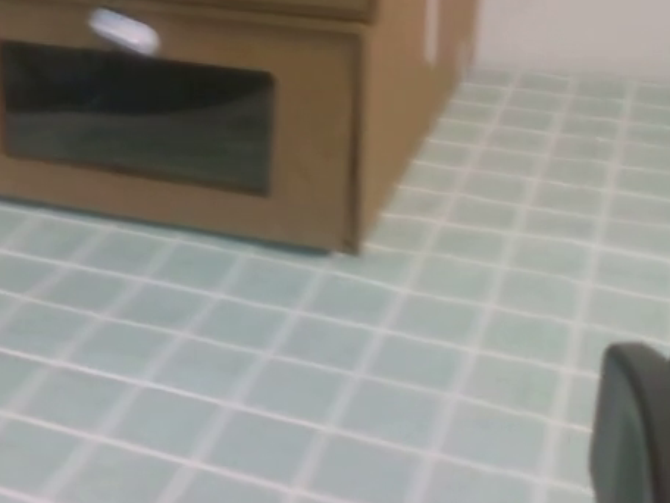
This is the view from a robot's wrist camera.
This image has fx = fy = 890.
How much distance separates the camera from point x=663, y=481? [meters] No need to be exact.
Roughly 0.08 m.
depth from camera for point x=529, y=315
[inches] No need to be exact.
Roughly 19 in.
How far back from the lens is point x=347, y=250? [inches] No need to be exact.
Roughly 21 in.
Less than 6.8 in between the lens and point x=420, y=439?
Nope.
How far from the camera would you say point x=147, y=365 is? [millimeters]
Roughly 443 mm.
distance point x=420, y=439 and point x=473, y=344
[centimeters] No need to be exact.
Roughly 8 cm.
